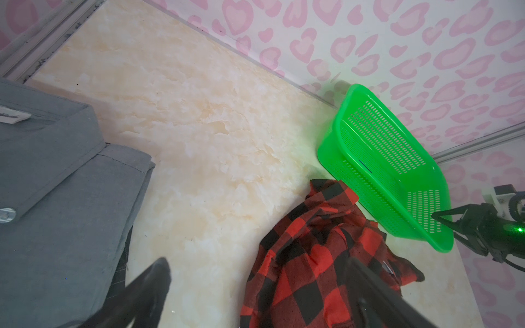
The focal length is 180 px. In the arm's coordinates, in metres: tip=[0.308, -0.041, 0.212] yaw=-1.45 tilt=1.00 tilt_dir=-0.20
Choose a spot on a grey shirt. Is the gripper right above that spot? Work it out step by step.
Grey shirt: at (57, 199)
Where the gripper would land: (190, 265)
Offset right in the image: about -0.143 m
Offset up in the image: about 0.058 m
Image right, in the arm's axes = (cos(yaw), sin(yaw)) = (cos(-1.45), sin(-1.45)) = (0.121, -0.993)
Image up, in the arm's axes = (-sin(yaw), cos(yaw)) = (0.993, 0.121)
Move = offset right * image right + offset up * image up = -0.143 * (0.121, -0.993) + 0.058 * (0.993, 0.121) = (0.040, 0.149) m
Target = tip + move = (0.308, -0.041) + (0.040, 0.149) = (0.348, 0.108) m
Length of the move = sqrt(0.040^2 + 0.149^2) = 0.154 m
Lined up (within 0.02 m)? 0.154 >= 0.02, so no
